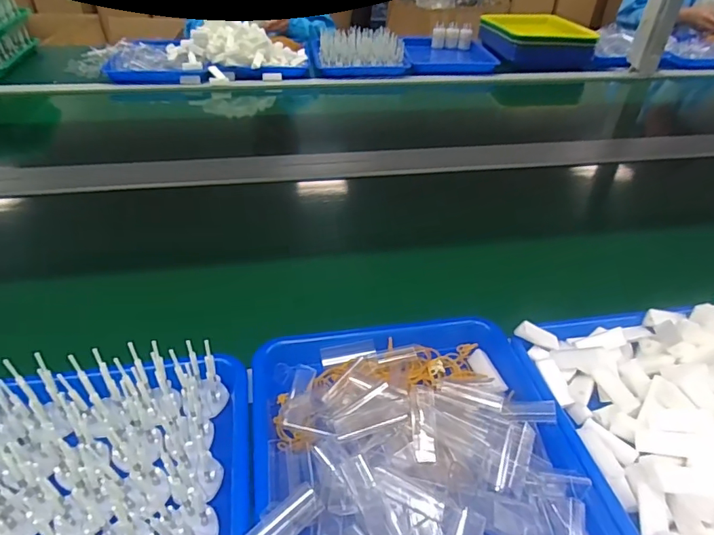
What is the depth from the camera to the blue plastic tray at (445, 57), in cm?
143.4
